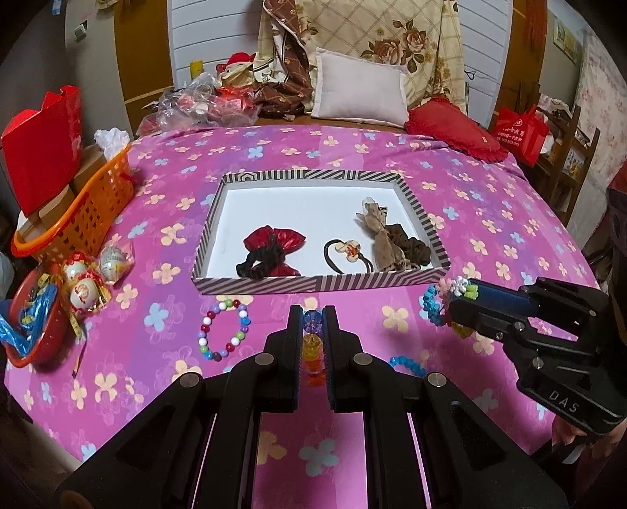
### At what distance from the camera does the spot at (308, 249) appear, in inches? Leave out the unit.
13.3

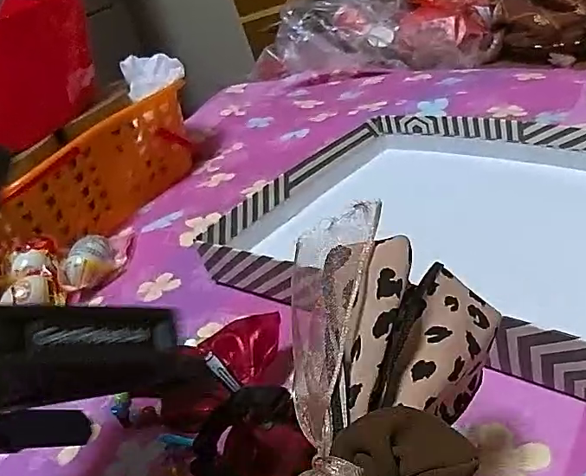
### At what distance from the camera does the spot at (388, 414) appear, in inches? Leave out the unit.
4.3

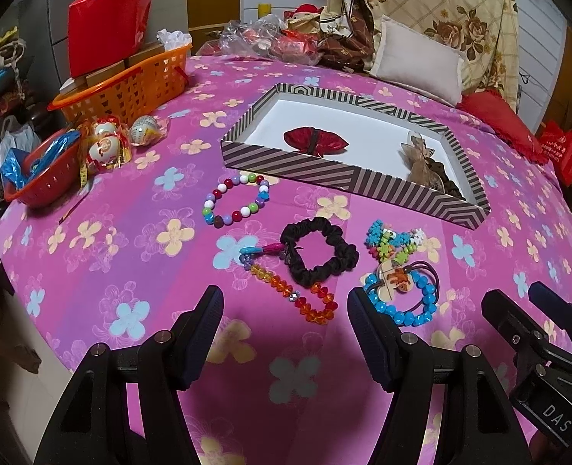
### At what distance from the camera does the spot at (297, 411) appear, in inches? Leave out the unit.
4.9

